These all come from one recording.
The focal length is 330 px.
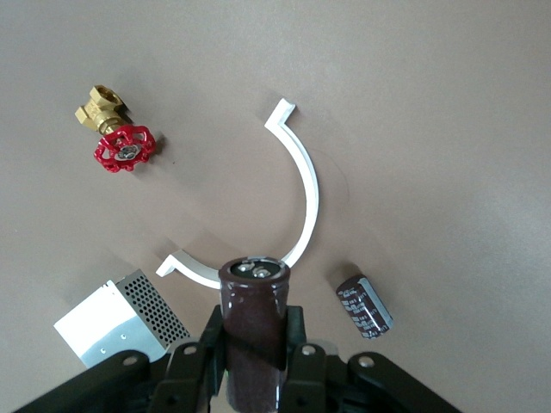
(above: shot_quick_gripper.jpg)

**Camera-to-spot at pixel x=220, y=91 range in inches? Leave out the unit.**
11.3

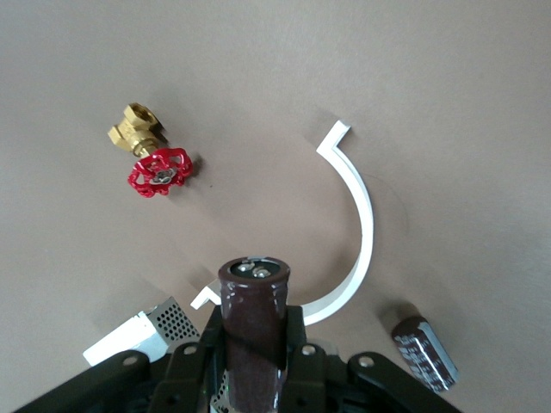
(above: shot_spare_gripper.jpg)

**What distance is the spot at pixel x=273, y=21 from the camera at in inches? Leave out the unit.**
9.6

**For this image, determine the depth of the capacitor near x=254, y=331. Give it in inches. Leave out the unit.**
5.1

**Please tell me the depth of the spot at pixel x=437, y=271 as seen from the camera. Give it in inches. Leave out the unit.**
9.8

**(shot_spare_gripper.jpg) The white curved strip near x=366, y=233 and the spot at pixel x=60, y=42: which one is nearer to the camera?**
white curved strip near x=366, y=233

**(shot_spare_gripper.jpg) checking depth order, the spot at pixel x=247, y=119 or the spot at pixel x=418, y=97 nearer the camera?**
spot at pixel x=418, y=97

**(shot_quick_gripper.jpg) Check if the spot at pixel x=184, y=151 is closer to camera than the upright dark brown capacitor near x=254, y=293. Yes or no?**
no

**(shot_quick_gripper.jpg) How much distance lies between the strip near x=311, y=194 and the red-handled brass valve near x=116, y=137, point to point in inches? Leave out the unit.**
6.5

